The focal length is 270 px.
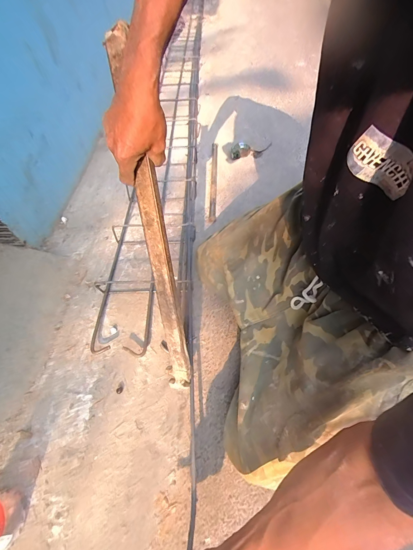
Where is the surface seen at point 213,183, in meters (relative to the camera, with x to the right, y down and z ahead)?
(0.028, -0.351, 1.042)

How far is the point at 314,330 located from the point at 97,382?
48.8 centimetres

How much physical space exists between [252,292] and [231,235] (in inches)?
5.78

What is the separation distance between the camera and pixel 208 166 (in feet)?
3.771

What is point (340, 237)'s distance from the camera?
299 mm

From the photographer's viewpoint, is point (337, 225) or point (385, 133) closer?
point (385, 133)

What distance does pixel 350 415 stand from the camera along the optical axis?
0.384 meters

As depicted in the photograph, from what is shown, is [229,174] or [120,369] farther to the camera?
[229,174]

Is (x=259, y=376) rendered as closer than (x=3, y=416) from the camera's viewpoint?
Yes

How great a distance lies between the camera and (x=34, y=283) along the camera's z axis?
737 mm

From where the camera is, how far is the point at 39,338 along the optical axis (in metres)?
0.671

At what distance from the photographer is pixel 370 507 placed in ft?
0.782

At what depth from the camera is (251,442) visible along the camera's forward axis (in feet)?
1.430

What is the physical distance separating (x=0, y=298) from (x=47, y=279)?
11.5 cm

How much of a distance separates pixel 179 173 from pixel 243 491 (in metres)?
1.056

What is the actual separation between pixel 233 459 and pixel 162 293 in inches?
11.86

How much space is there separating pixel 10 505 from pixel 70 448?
0.117m

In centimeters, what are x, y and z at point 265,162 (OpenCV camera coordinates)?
(24.7, -47.2, 113.1)

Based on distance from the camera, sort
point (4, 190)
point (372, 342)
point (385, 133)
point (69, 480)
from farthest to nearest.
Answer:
point (4, 190)
point (69, 480)
point (372, 342)
point (385, 133)

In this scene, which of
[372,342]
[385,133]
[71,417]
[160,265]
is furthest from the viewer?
[71,417]

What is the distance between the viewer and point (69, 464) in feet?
1.715

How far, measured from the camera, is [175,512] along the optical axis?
0.490 meters

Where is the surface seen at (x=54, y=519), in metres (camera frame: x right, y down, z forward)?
(-0.267, 0.430, 0.475)
